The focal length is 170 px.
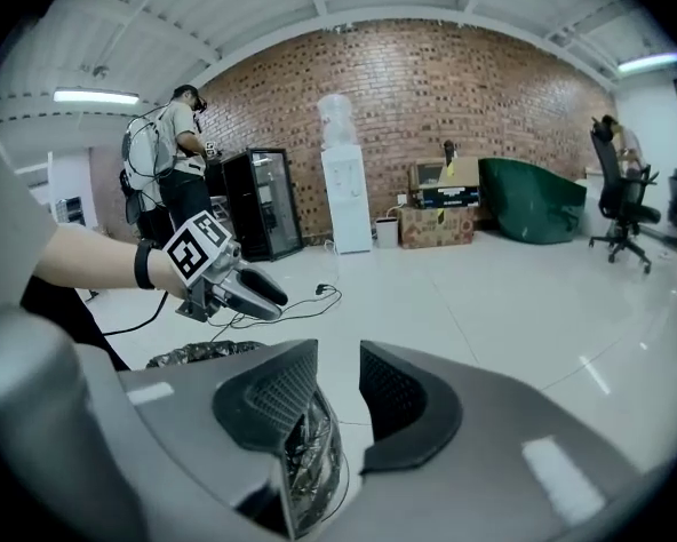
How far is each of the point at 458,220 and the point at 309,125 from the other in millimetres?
1645

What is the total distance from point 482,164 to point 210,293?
5.932 feet

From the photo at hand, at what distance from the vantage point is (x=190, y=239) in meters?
0.180

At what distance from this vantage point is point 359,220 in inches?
51.95

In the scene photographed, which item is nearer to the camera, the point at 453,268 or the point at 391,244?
the point at 453,268

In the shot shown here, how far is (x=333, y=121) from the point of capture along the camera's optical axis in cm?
105.2

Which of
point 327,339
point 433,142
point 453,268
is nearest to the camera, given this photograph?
point 327,339

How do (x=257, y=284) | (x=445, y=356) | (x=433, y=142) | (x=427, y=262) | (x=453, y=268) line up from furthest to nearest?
(x=433, y=142) → (x=427, y=262) → (x=453, y=268) → (x=445, y=356) → (x=257, y=284)

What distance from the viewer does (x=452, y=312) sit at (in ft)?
2.055

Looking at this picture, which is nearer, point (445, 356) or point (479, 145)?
point (445, 356)

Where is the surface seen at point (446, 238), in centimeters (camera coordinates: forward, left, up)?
(125.8, -88.8, 25.7)

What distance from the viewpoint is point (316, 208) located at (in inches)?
68.84

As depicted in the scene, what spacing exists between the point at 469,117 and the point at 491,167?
2.290 ft

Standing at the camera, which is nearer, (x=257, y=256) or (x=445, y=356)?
(x=445, y=356)

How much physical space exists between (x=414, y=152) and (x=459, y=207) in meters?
0.698

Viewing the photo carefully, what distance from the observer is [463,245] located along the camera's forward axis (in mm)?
1238

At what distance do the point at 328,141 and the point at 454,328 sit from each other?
4.785 feet

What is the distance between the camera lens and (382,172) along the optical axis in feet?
4.854

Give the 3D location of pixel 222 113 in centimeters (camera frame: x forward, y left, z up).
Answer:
(135.2, 142.2, 186.4)

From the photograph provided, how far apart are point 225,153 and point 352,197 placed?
1728 mm

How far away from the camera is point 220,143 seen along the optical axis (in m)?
1.531

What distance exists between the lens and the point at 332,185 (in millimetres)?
1236

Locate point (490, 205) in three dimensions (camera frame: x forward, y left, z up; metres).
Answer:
(1.271, -1.474, 0.611)
